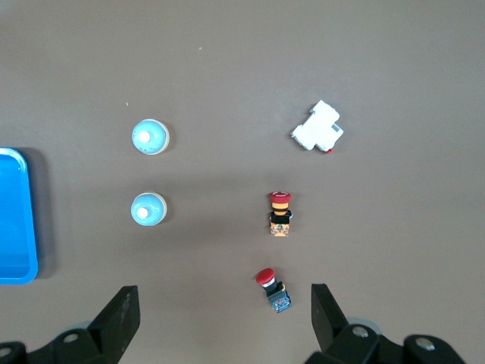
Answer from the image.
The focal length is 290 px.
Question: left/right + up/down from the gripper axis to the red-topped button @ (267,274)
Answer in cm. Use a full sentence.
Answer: The alignment correction needed for the red-topped button @ (267,274) in gripper coordinates is 5.7 centimeters to the right and 15.7 centimeters down.

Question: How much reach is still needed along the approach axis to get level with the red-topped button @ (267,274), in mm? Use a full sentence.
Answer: To be level with the red-topped button @ (267,274), the gripper must still advance 373 millimeters.

